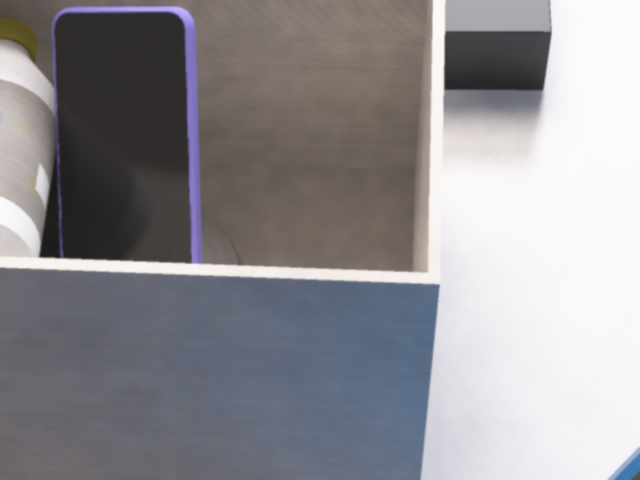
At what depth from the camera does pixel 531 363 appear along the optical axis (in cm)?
130.4

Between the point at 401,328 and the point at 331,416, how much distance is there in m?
0.087

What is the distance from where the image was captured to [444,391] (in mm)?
1295

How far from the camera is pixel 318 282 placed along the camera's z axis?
1074 mm

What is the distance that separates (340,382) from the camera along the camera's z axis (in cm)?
114.7

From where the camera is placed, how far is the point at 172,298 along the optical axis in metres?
1.090

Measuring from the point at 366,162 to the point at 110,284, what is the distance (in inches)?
11.77

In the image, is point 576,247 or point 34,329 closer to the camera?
point 34,329

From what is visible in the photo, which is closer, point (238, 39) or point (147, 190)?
point (147, 190)

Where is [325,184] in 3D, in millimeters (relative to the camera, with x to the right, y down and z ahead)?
(3, -28, 1353)

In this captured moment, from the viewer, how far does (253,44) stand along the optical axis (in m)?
1.269

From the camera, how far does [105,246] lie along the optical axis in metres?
1.194

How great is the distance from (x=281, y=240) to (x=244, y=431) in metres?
0.170

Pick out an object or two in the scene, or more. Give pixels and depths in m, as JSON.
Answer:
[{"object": "phone", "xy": [127, 134], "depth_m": 1.182}]

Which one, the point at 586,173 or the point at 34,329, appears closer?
the point at 34,329

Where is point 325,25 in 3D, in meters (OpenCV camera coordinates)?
(0.003, -0.102, 1.254)

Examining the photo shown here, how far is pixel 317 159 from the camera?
4.440 ft

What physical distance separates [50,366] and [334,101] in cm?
24.0
